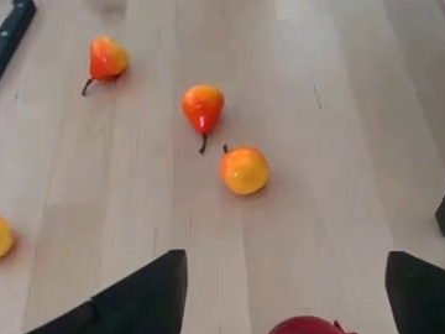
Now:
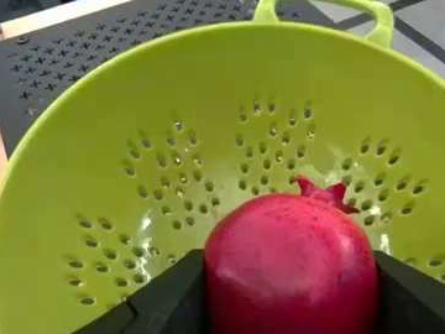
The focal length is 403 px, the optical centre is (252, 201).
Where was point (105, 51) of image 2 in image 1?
out of view
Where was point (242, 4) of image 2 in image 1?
out of view
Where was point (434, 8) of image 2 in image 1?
out of view
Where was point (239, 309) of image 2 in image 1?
moved
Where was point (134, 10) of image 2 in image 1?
out of view
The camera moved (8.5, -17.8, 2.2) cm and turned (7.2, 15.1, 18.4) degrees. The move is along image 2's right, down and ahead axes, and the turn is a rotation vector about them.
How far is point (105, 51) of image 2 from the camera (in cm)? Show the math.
In image 1: out of view, so can't triangulate
Depth ≈ 27.5 cm
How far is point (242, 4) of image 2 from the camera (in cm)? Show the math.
In image 1: out of view, so can't triangulate
Depth ≈ 30.2 cm
